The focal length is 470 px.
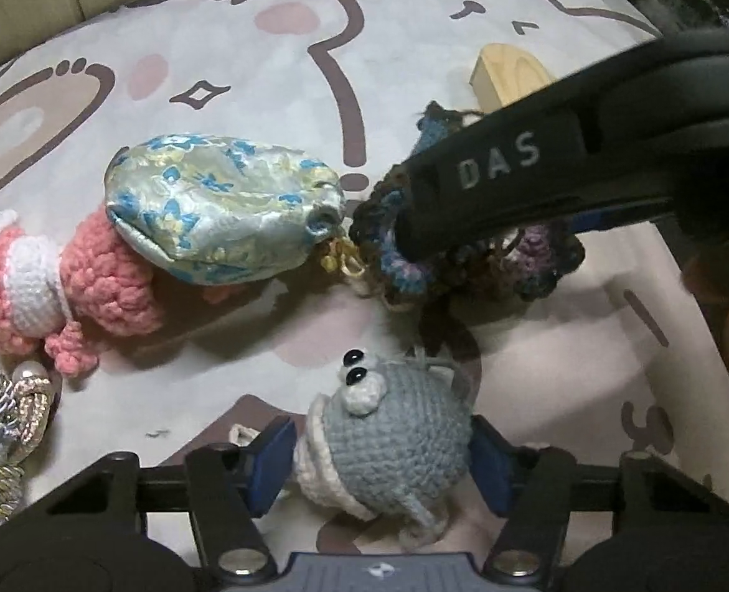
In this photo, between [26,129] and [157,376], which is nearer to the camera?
[157,376]

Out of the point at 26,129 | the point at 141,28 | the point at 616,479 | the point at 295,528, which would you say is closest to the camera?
the point at 616,479

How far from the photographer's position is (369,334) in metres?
0.193

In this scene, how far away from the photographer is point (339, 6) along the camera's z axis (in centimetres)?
29.6

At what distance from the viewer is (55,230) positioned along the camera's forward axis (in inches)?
8.27

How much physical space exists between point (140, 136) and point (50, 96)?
11.0cm

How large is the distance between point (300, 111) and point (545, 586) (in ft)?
0.823

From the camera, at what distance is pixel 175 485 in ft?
0.299

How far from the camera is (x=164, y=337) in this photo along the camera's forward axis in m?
0.187

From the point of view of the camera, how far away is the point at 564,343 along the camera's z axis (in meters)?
0.195

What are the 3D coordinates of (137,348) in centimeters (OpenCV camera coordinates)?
(-9.9, 2.2, 18.5)

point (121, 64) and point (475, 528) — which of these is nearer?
point (475, 528)

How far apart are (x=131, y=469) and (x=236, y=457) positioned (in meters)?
0.027

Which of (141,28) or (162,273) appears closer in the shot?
(162,273)

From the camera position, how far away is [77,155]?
232mm

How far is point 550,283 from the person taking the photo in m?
0.178

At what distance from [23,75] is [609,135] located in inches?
15.77

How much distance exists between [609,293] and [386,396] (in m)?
0.142

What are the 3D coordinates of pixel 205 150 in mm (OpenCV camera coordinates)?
(-64, -59, 174)

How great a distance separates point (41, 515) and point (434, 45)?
32.4 cm

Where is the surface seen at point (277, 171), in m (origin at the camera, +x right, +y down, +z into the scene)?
(-0.035, -0.050, 0.180)

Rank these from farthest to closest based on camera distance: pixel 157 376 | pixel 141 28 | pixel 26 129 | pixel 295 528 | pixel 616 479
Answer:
pixel 141 28, pixel 26 129, pixel 157 376, pixel 295 528, pixel 616 479

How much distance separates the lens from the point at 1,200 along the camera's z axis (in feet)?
0.720
